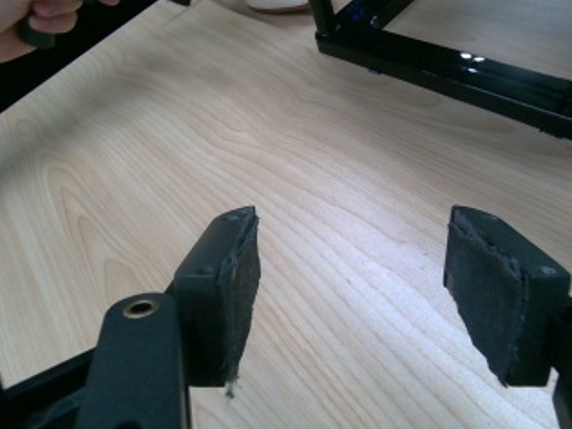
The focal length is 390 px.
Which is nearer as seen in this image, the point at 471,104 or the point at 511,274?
the point at 511,274

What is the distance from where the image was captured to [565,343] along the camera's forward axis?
64mm

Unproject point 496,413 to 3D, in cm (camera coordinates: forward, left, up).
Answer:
(14.4, -8.2, -7.7)

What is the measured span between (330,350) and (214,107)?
22.7 cm

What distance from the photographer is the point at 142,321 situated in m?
0.067

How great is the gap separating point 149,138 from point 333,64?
0.164m

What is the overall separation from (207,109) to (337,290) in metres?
0.205

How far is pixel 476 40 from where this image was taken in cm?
26.4

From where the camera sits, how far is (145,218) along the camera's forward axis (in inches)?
11.19

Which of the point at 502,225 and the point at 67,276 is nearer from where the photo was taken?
the point at 502,225

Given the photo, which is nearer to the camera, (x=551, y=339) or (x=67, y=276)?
(x=551, y=339)

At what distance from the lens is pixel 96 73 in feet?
1.478

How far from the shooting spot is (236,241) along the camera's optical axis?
0.270ft

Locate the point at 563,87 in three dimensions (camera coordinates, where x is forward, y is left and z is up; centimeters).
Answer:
(20.1, -15.2, 7.0)

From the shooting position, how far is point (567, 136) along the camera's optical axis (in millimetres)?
196

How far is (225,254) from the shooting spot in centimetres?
7.7

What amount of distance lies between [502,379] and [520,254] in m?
0.025

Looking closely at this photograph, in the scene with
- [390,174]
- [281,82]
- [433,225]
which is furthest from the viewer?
[281,82]

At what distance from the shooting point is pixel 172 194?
288mm

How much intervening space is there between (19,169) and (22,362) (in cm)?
21.1

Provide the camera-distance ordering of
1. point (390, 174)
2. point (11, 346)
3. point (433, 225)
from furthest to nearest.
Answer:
point (11, 346) → point (390, 174) → point (433, 225)

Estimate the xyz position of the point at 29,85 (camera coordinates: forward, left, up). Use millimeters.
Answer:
(512, 313, 158)

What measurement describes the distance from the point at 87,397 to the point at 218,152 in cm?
25.4
